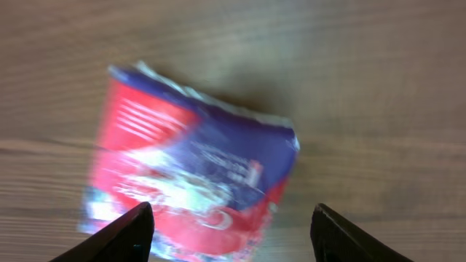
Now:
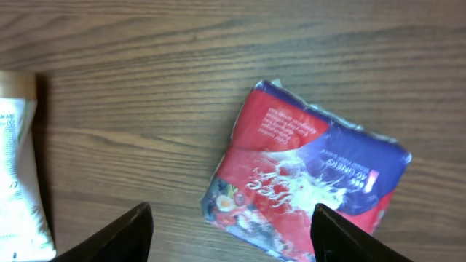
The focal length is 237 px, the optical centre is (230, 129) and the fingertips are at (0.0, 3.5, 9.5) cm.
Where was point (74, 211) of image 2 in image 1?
out of view
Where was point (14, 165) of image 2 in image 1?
out of view
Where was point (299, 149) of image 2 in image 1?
[164, 145]
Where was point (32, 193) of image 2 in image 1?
out of view
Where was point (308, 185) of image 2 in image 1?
[183, 184]
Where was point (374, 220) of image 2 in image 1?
[261, 214]
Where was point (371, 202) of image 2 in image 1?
[254, 196]
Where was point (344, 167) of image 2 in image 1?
[219, 159]
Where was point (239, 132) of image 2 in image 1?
[103, 131]
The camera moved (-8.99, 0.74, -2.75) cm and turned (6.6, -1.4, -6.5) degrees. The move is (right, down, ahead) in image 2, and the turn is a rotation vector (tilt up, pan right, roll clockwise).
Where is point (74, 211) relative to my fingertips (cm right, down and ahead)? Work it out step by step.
Match in image 1: out of view, so can't triangulate
Depth by eye: about 26.6 cm
Right of the camera: about -17.7 cm
Down from the camera: about 9.3 cm
From the fingertips = (right, down, depth) - fingertips = (-17.7, 9.3, 26.6) - (0.0, 3.5, 9.5) = (-17.7, 5.8, 17.1) cm
Between the fingers? no
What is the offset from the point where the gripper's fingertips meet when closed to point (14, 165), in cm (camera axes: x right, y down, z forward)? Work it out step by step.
Match in image 1: out of view, so can't triangulate
Depth by eye: about 22.3 cm
Right of the camera: about -20.6 cm
Down from the camera: about 3.4 cm
From the fingertips = (right, down, depth) - fingertips = (-20.6, 3.4, 22.3) - (0.0, 3.5, 9.5) = (-20.6, -0.1, 12.8) cm
Between the fingers? no
